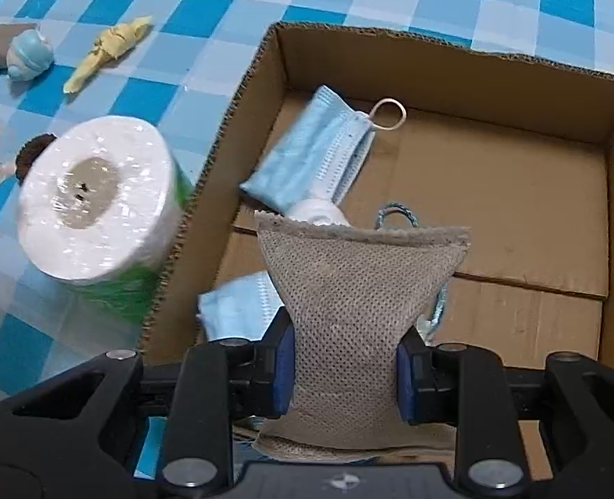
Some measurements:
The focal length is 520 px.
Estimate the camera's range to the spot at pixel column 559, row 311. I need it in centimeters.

29.4 centimeters

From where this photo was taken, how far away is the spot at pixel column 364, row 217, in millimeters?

337 millimeters

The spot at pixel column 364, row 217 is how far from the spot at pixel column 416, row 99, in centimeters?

9.6 centimeters

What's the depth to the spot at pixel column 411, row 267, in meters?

0.136 meters

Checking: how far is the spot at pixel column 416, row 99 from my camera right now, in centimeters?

35.4 centimeters

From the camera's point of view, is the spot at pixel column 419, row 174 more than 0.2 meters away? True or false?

True

